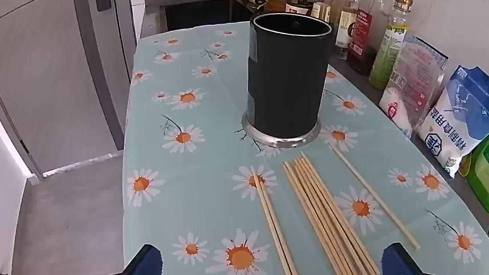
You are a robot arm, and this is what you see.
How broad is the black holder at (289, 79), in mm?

99 millimeters

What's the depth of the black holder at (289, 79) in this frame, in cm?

31.5 centimeters

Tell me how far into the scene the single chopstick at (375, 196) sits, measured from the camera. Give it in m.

0.334 meters

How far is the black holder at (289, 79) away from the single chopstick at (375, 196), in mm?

182 millimeters

